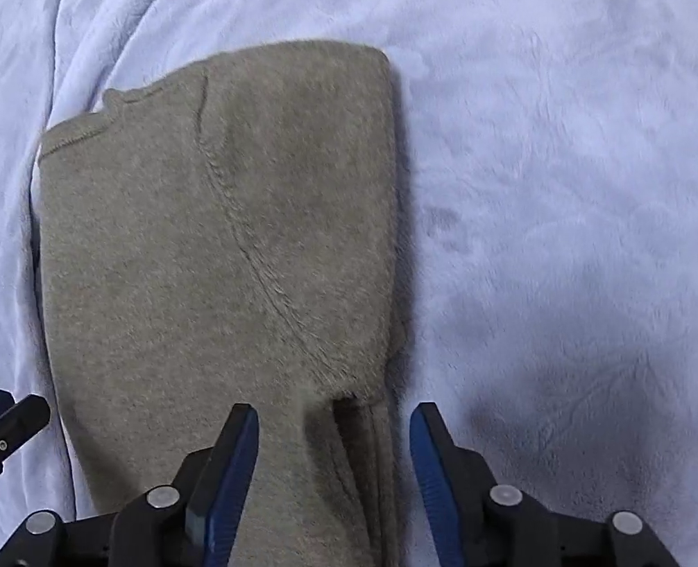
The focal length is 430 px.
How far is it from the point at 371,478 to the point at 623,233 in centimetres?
14.7

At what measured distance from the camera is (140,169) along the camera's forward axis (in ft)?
0.70

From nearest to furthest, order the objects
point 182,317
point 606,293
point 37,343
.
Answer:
1. point 606,293
2. point 182,317
3. point 37,343

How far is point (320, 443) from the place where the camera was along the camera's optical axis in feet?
0.52

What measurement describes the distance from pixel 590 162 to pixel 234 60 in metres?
0.18

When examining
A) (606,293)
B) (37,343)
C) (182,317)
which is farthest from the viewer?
(37,343)

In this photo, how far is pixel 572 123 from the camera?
0.16 m

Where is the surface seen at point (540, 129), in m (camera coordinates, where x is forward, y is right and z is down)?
(0.161, 0.082, -0.067)

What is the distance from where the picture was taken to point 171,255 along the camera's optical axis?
199 millimetres

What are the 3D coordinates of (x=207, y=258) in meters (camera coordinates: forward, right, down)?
(0.193, -0.066, -0.012)

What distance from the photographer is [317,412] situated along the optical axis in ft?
0.52

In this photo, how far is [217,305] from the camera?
189 mm

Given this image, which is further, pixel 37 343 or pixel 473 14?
pixel 37 343

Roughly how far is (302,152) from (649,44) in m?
0.18

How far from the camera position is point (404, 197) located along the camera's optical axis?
18.2 cm

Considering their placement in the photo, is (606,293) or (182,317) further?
(182,317)

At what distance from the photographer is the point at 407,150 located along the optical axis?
0.18 meters

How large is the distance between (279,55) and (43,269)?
19.8 cm

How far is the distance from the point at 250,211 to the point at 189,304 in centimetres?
5.3

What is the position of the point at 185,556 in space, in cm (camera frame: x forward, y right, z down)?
(6.2, -3.0, 5.0)

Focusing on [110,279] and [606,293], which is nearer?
[606,293]

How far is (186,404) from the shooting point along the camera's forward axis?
0.19m

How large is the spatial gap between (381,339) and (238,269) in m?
0.07
